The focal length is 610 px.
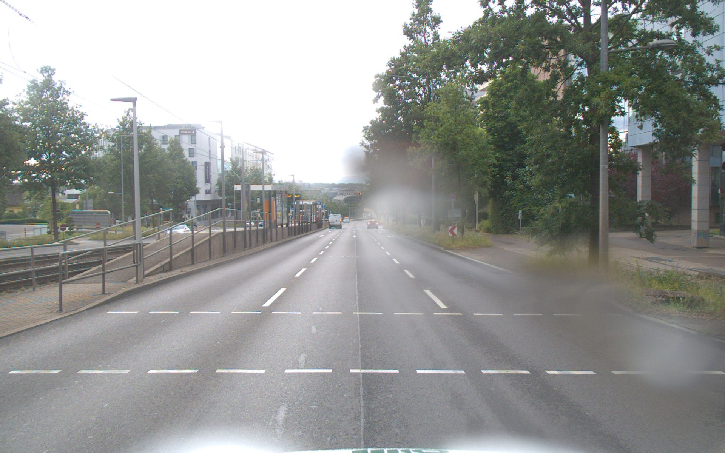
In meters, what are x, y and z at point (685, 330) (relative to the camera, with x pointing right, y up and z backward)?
(4.71, -1.53, -9.05)

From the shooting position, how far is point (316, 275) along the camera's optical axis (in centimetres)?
1744

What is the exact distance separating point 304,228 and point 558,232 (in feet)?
162

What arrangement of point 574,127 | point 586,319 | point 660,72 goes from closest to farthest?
point 586,319 → point 660,72 → point 574,127

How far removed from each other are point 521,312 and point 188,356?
603cm

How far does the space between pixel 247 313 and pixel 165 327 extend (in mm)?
1618

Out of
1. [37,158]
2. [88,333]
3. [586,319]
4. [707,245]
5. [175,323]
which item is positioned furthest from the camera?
[37,158]

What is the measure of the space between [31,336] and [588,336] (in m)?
7.61

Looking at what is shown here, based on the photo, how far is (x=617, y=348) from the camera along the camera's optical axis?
7.64 metres

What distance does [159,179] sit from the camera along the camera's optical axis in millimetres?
78310

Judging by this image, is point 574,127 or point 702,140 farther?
point 574,127

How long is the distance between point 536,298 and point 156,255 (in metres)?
11.5

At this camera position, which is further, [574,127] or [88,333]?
[574,127]

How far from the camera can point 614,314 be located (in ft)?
34.7

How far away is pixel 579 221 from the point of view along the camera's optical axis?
15463 millimetres

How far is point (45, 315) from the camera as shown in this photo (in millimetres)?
10018

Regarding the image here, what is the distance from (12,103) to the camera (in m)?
41.7

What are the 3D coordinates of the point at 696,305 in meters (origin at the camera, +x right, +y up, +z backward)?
(6.00, -1.43, -11.13)

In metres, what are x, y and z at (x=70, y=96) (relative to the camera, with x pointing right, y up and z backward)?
(-25.34, 10.24, -51.86)

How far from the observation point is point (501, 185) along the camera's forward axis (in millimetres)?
49066

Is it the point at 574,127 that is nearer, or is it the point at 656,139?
the point at 656,139

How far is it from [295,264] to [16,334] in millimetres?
13571

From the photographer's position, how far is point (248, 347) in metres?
7.44
